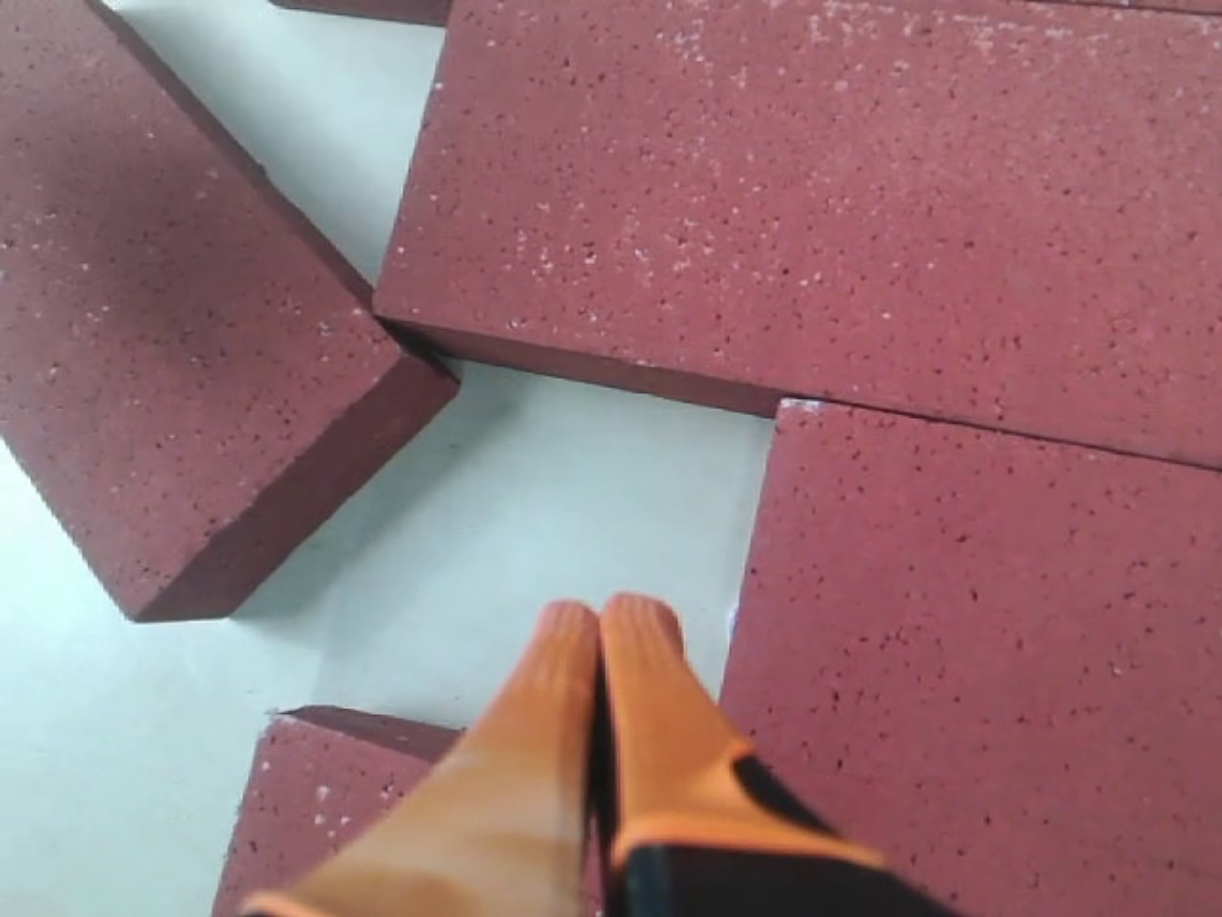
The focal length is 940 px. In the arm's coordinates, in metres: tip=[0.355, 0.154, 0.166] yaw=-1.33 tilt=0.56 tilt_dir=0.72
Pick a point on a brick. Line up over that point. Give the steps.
Brick: pixel (978, 648)
Going straight down, the gripper lands at: (736, 605)
Gap right in the picture ≈ 0.060 m
Gap up in the picture ≈ -0.008 m
Picture right, in the arm's axes = (cos(yaw), sin(yaw)) = (cos(-1.33), sin(-1.33)) = (0.238, -0.971)
Picture up, in the arm's axes = (-sin(yaw), cos(yaw)) = (0.971, 0.238)
Move = gap right * picture right + gap up * picture up = 0.060 * (0.238, -0.971) + (-0.008) * (0.971, 0.238) = (0.007, -0.060) m
Target = tip + move = (0.355, 0.154) + (0.007, -0.060) = (0.362, 0.094) m
Distance to move = sqrt(0.007^2 + (-0.060)^2) = 0.060 m
Lined up before moving (within 0.02 m)? 0.060 >= 0.02, so no
